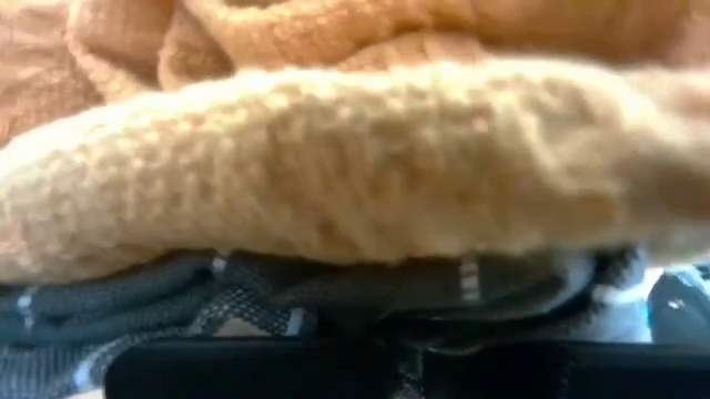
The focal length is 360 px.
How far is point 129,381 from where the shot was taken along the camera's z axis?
0.037 metres

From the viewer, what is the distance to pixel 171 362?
0.118 ft

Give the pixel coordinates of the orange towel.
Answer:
(366, 166)

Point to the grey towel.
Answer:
[255,294]

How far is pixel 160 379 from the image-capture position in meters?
0.036

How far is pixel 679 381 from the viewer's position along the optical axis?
3.4 cm
